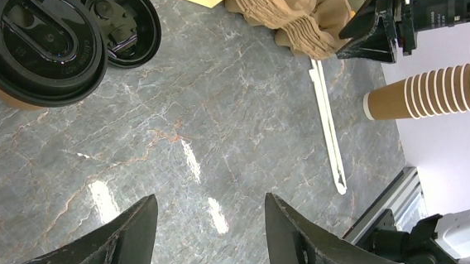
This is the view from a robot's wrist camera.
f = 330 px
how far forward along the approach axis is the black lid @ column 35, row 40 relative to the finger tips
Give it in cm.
11.9 centimetres
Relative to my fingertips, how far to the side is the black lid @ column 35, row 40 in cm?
11.8 centimetres to the left
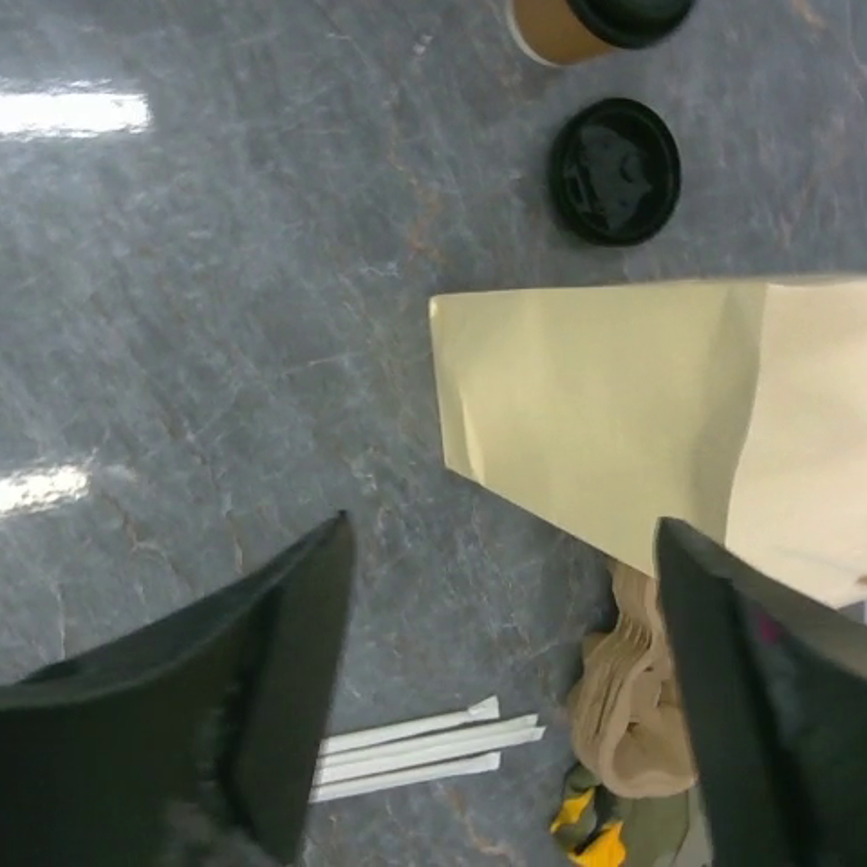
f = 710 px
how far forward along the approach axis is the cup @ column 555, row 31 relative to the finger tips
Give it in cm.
34.5 centimetres
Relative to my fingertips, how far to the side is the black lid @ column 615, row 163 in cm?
7.1 centimetres to the right
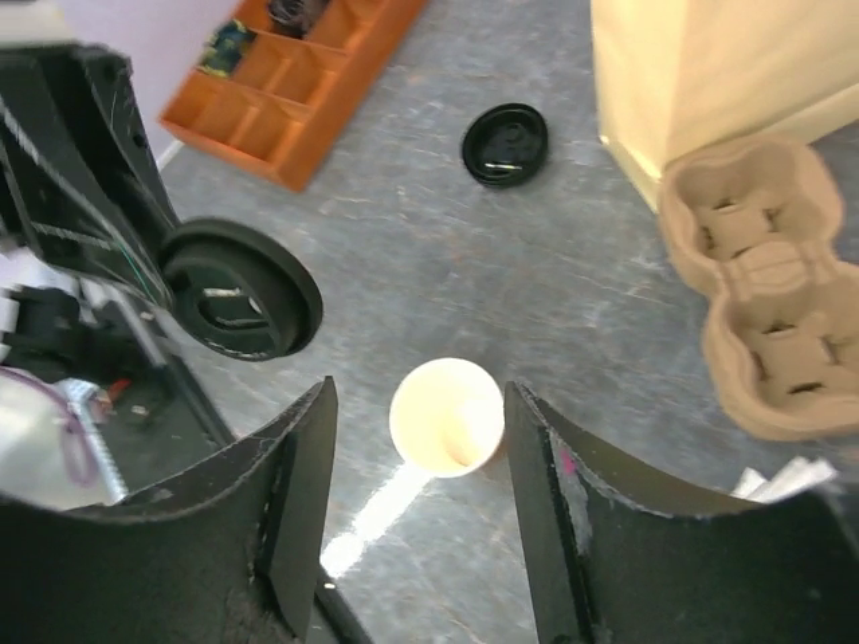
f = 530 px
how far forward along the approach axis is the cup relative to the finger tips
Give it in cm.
16.0 centimetres
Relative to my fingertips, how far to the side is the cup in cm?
2.0 centimetres to the right
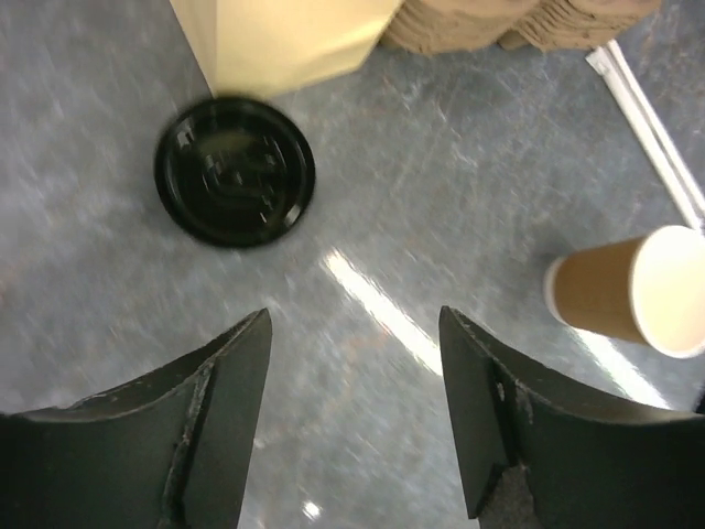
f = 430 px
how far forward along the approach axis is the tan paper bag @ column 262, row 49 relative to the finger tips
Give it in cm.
14.6 centimetres
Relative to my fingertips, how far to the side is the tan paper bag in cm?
4.8 centimetres to the left
